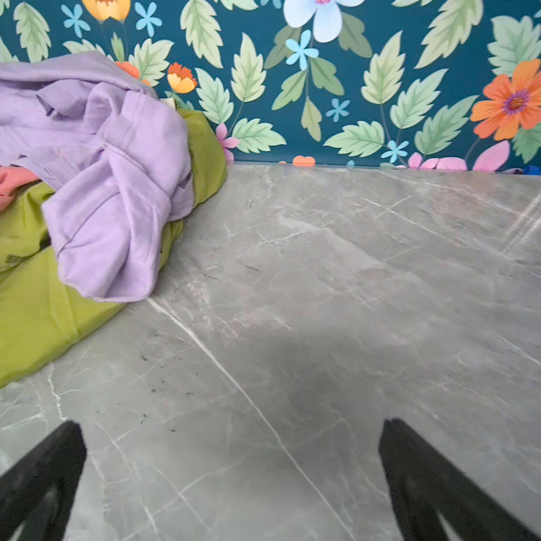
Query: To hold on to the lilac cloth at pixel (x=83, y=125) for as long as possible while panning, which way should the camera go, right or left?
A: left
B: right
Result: A
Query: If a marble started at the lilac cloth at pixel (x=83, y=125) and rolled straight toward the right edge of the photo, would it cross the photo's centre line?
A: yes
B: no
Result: A
